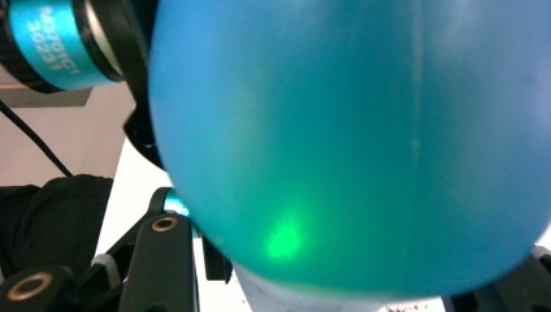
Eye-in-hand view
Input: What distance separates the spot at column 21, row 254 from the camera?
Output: 32.5 cm
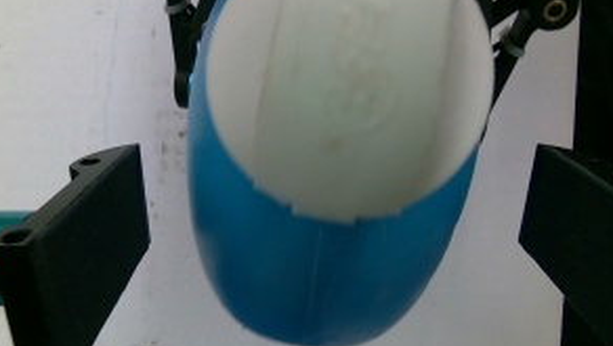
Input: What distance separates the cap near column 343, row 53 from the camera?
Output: 8.5 cm
